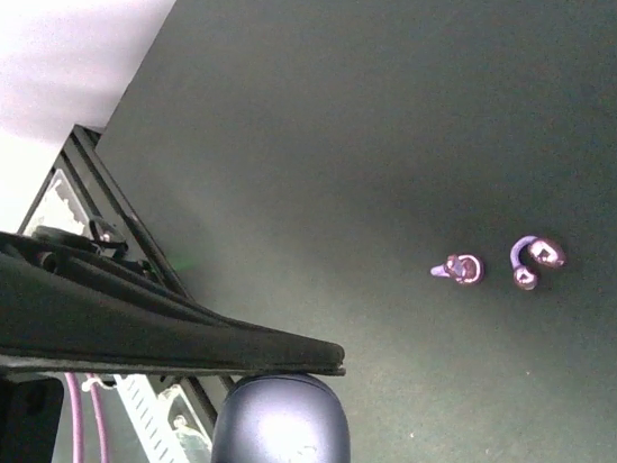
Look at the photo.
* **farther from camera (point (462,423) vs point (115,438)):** point (115,438)
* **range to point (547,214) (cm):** 28
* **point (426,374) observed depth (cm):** 30
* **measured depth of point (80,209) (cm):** 58
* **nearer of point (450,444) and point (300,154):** point (450,444)
